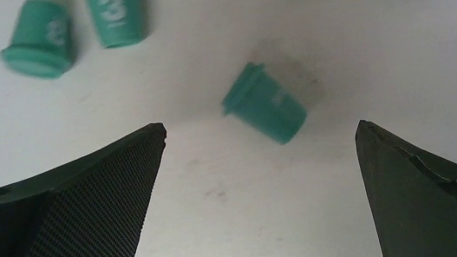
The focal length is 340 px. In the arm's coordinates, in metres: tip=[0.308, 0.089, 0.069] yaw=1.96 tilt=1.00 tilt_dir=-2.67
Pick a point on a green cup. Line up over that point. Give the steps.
Green cup: pixel (256, 98)
Going straight down, the gripper lands at: (258, 133)
Error right in the image: about 0.000 m
Error up in the image: about 0.018 m
Image right, in the arm's axes = (cos(yaw), sin(yaw)) = (cos(1.96), sin(1.96)) = (-0.379, 0.925)
Image up, in the arm's axes = (-sin(yaw), cos(yaw)) = (-0.925, -0.379)
Move = error right * image right + error up * image up = 0.000 * (-0.379, 0.925) + 0.018 * (-0.925, -0.379) = (-0.017, -0.007) m
New position = tip + move = (0.308, 0.089) + (-0.017, -0.007) = (0.291, 0.082) m
Length of the move = sqrt((-0.017)^2 + (-0.007)^2) = 0.018 m
Lined up before the move (within 0.02 m)? 0.018 < 0.02, so yes
